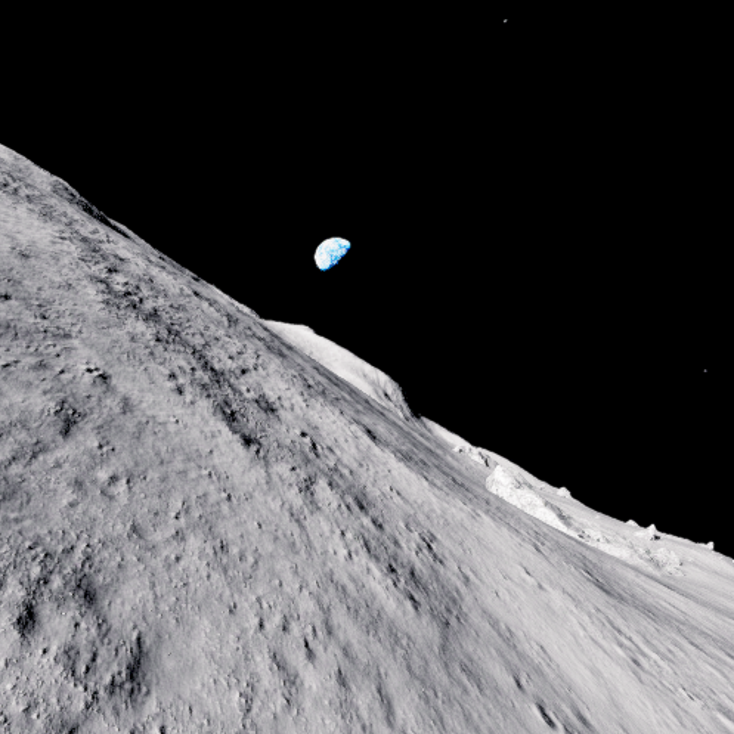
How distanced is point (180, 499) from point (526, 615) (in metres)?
15.6

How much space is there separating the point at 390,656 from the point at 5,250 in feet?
81.3

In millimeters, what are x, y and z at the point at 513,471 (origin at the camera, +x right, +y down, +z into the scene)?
(23043, 16490, 76864)

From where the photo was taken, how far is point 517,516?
45.3m

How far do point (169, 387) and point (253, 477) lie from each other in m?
6.01

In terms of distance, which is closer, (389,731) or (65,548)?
(65,548)

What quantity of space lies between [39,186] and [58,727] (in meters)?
78.5

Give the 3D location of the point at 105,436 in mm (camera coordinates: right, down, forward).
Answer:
(-7494, 1965, 13431)

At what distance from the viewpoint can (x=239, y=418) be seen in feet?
72.5

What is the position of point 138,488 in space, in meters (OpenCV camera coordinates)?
(-5.96, 3.12, 12.29)

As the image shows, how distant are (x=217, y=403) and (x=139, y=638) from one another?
14.1m

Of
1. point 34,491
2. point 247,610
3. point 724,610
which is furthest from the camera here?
point 724,610

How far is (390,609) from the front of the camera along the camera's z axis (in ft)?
48.6

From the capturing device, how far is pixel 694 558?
83542mm

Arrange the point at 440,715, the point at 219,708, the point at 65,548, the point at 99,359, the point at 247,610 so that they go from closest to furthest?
the point at 219,708, the point at 65,548, the point at 247,610, the point at 440,715, the point at 99,359

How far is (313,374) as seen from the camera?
63.1m

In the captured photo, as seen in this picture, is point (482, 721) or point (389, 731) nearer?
point (389, 731)

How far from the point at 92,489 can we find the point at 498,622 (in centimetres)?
1512

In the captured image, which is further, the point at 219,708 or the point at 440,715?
the point at 440,715

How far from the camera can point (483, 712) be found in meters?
13.0

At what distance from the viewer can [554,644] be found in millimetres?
19555

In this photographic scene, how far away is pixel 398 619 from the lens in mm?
14530

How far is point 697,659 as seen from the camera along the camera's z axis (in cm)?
2751
